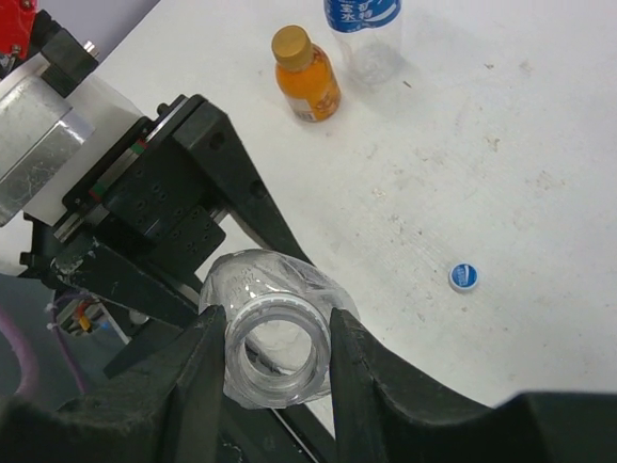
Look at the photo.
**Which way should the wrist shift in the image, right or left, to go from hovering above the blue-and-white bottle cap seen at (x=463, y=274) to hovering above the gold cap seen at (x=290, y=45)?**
left

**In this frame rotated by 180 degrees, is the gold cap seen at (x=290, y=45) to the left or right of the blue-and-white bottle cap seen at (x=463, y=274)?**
right

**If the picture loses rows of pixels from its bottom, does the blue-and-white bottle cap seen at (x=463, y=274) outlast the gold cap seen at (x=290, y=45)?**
no

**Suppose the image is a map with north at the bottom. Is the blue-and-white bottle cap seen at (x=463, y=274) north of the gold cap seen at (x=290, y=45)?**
yes

